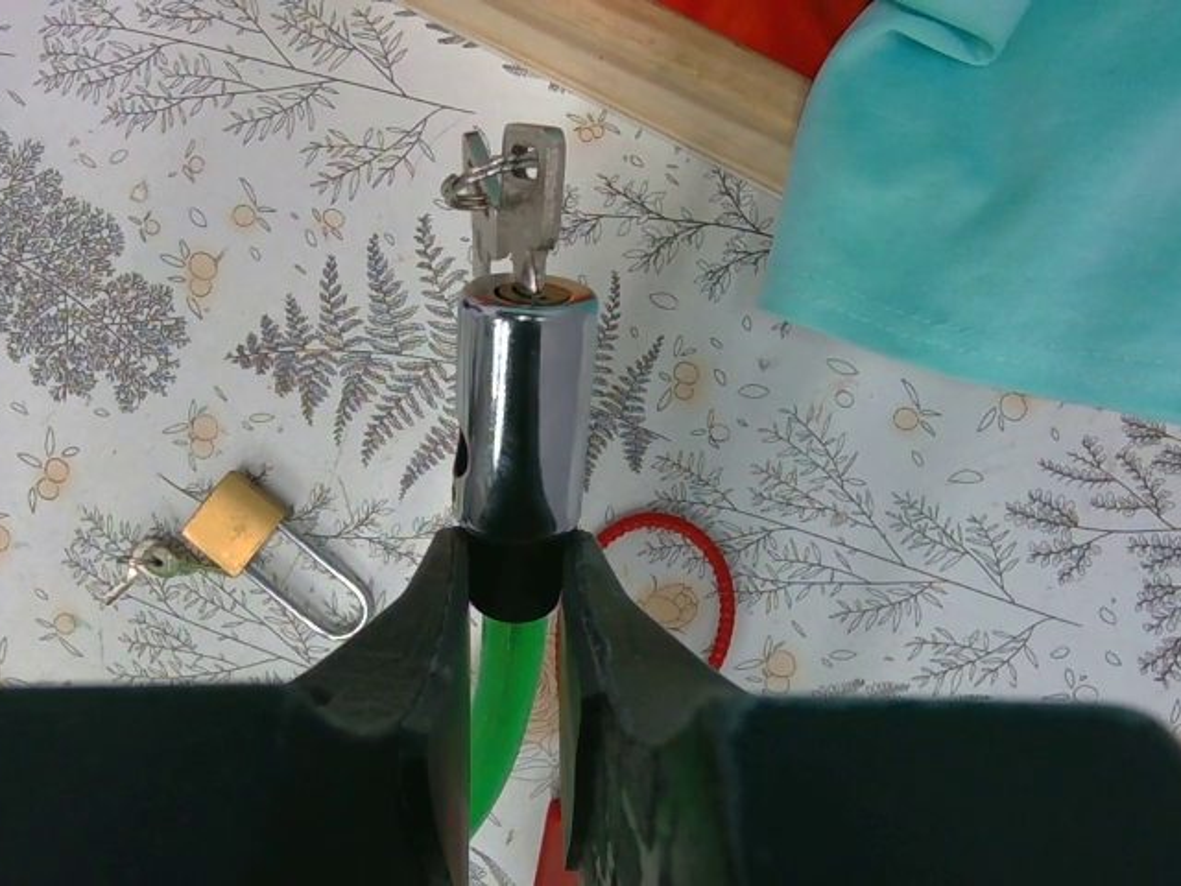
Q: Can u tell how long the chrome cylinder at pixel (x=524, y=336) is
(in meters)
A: It's 0.040 m long.
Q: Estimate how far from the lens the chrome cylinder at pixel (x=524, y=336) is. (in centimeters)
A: The chrome cylinder at pixel (x=524, y=336) sits about 12.6 cm away.
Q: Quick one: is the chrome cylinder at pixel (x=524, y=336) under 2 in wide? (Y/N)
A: Y.
